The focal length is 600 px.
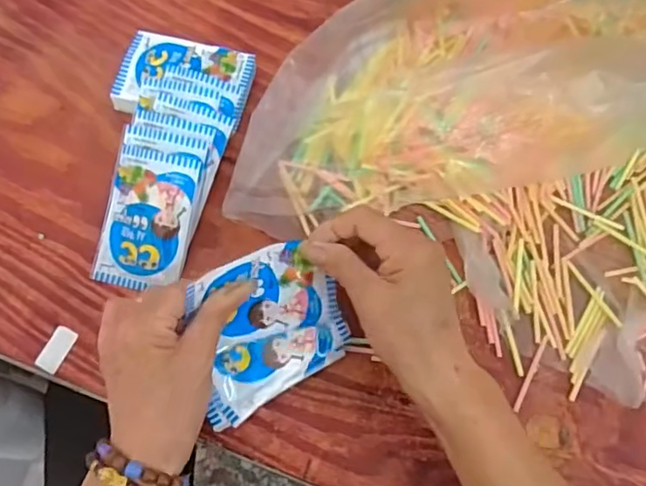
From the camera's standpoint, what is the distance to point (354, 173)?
471 mm

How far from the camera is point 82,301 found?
1.468 ft

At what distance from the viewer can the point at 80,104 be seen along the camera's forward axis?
510mm

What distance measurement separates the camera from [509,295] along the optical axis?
0.452 metres

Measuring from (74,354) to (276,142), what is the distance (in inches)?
8.75

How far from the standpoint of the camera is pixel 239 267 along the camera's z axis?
0.376m

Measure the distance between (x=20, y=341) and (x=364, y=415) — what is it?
25.7 centimetres

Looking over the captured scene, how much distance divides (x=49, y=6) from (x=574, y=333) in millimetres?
530

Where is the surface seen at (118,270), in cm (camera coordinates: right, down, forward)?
(-15.6, 2.1, 45.3)

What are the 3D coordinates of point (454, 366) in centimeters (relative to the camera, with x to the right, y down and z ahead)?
(7.5, 7.1, 34.2)

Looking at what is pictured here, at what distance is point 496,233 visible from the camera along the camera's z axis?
0.469m

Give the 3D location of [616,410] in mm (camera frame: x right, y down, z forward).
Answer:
(212, 121, 430)

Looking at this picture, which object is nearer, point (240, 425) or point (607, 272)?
point (240, 425)

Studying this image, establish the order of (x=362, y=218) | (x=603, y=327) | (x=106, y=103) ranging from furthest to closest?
(x=106, y=103), (x=603, y=327), (x=362, y=218)

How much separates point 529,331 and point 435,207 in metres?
0.118

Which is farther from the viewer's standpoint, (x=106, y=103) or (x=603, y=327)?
(x=106, y=103)

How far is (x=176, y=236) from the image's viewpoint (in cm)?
44.7

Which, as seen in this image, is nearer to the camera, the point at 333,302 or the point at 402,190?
the point at 333,302

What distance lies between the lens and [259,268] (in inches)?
15.33

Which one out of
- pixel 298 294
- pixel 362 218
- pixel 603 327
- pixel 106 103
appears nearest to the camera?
pixel 362 218

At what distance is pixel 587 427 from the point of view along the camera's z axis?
0.427 metres

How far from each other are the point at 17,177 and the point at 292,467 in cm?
31.4

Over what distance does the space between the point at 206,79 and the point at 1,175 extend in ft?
0.595
